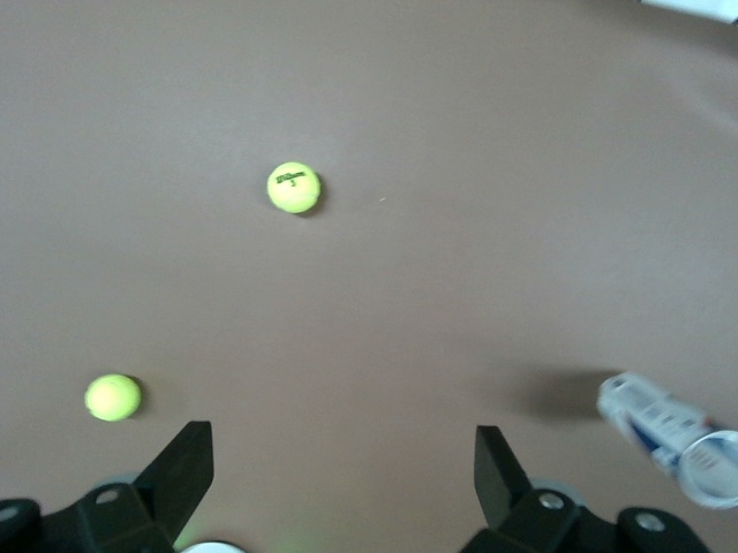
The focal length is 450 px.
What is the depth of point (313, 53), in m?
0.631
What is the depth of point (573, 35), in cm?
60.1
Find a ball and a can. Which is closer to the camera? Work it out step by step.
Ball: pixel (293, 183), depth ≈ 59.2 cm
Can: pixel (687, 446), depth ≈ 45.0 cm
Depths: 45.0 < 59.2
Answer: can
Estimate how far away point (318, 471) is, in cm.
68.6
